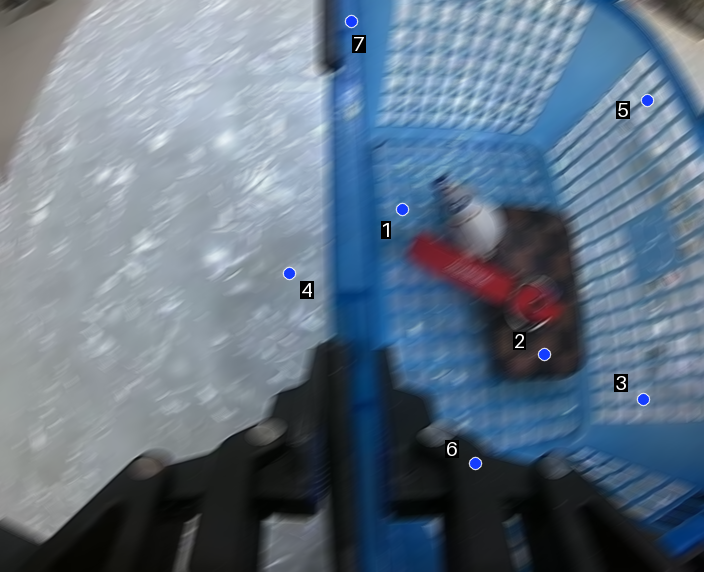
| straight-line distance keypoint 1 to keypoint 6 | 193 millimetres |
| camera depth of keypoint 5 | 155 millimetres |
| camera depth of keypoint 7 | 125 millimetres |
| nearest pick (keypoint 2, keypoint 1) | keypoint 2 |
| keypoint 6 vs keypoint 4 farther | keypoint 4 |
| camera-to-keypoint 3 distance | 170 millimetres |
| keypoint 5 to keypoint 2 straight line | 164 millimetres |
